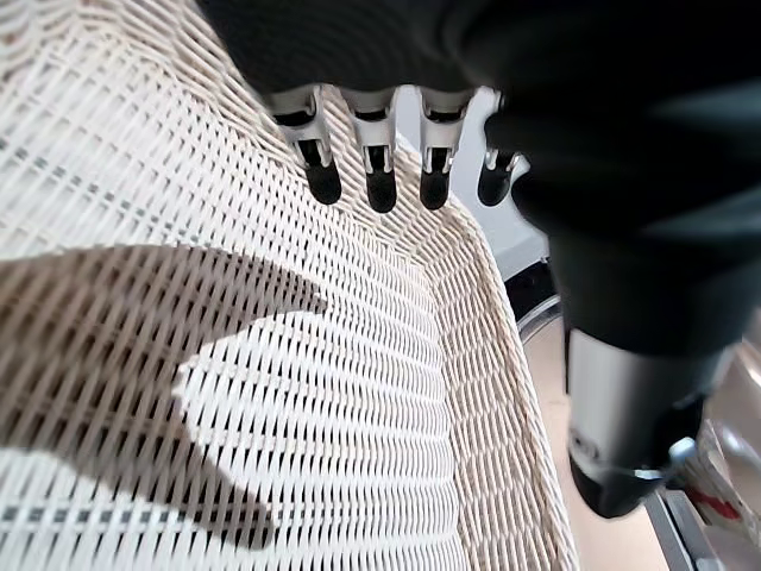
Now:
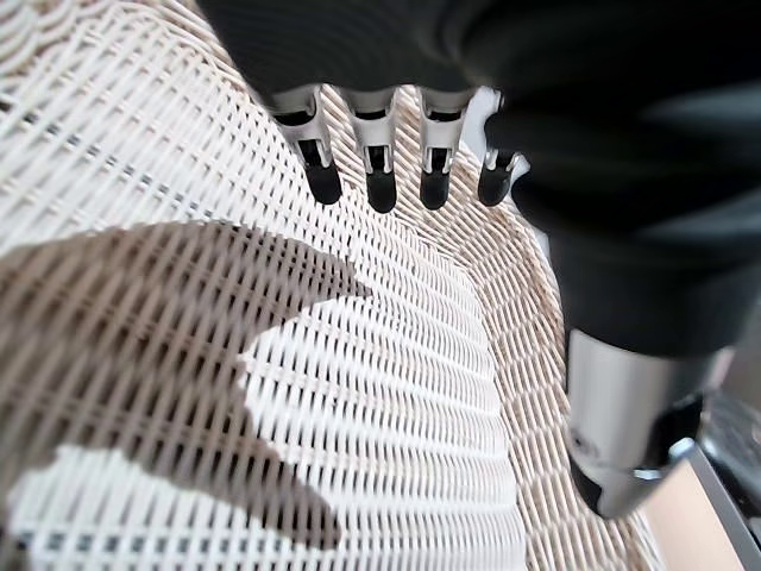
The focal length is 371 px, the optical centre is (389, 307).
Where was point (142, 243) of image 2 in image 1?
[106, 257]
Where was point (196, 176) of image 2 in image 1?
[156, 190]
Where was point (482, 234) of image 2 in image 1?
[436, 236]
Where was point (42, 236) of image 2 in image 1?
[13, 255]
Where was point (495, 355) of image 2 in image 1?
[444, 348]
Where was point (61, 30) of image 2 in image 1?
[26, 54]
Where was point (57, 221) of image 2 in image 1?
[27, 241]
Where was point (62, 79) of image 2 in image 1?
[28, 102]
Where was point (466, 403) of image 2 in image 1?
[412, 392]
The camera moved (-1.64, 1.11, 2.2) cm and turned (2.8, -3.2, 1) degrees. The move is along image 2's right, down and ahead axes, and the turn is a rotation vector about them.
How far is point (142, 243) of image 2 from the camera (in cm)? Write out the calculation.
Same point in image 1: (106, 257)
Lens distortion: small
Corrected for the turn = (106, 257) rotated by (-2.8, 3.2, -1) degrees = (138, 281)
Parallax in y = 281 - 243 = 38 px
Pixels from centre = 281 - 307 = -26 px
Depth = (focal length · move down - pixels from centre · move ahead) / parallax = (371 · 1.11 - (-26) · 2.2) / 38 = (411.81 - (-57.2)) / 38 = 469.01 / 38 = 12.3 cm
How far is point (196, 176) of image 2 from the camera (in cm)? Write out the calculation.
Same point in image 1: (156, 190)
Lens distortion: small
Corrected for the turn = (156, 190) rotated by (-2.8, 3.2, -1) degrees = (185, 217)
Parallax in y = 217 - 176 = 41 px
Pixels from centre = 217 - 307 = -90 px
Depth = (focal length · move down - pixels from centre · move ahead) / parallax = (371 · 1.11 - (-90) · 2.2) / 41 = (411.81 - (-198)) / 41 = 609.81 / 41 = 14.9 cm
